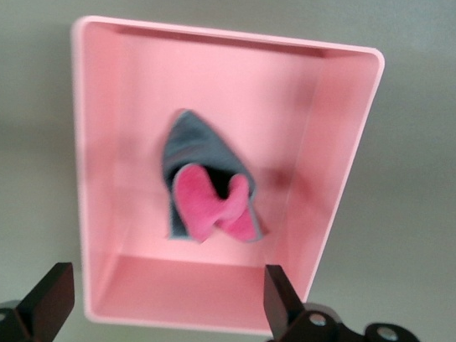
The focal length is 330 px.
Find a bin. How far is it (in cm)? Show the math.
Position in the image: (95, 161)
Edges: (78, 167), (340, 195)
Size in pixels = sqrt((340 - 78)^2 + (195 - 167)^2) = 263 px
Real size ≈ 24.1 cm
Depth = focal length * real size / size in pixels = 330 * 24.1 / 263 = 30.2 cm
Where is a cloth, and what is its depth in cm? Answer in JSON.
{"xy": [209, 194], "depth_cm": 33.0}
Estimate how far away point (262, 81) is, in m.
0.36
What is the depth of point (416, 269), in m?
0.46
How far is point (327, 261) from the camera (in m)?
0.46
